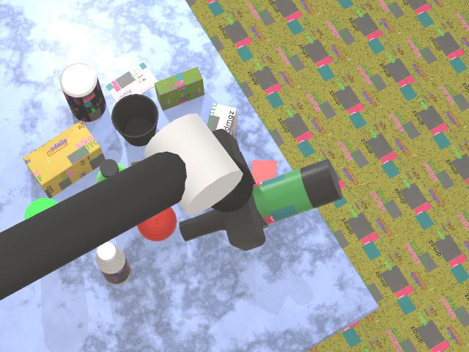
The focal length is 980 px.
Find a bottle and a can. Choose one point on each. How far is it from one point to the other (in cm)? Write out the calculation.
Bottle: at (113, 264), depth ≈ 161.3 cm
Can: at (83, 92), depth ≈ 171.3 cm
Offset across the image ≈ 29.8 cm
Depth offset = 171.3 - 161.3 = 10.0 cm
Distance = sqrt(offset across the image^2 + depth offset^2) = sqrt(29.8^2 + 10.0^2) = 31.4 cm
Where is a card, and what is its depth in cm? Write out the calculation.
Location: (132, 82)
Edges: (113, 96), (150, 72)
Apparent span = sqrt((150 - 113)^2 + (96 - 72)^2) = 44 px
Real span ≈ 8.5 cm
Depth = focal length * real span / apparent span = 980 * 8.5 / 44 = 189.3 cm
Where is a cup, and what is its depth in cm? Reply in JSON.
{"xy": [135, 119], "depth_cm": 182.2}
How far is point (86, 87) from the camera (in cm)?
171.6
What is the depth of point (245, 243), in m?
1.225
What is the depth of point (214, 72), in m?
1.856
